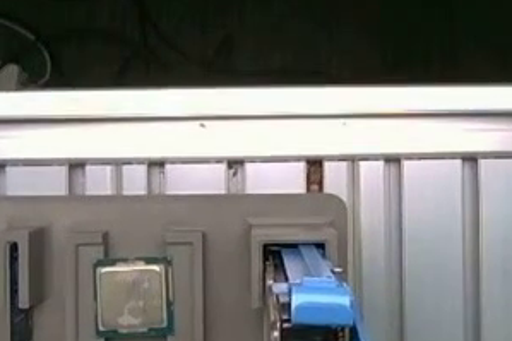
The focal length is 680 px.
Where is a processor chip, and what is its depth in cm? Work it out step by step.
Position in the image: (132, 287)
Endpoints: (133, 259), (133, 335)
Apparent size = 335 - 259 = 76 px
Actual size ≈ 3.6 cm
Depth = focal length · actual size / apparent size = 680 · 3.6 / 76 = 32.2 cm
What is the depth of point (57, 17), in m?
1.171
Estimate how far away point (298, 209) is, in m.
0.336
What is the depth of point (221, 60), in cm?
117.4
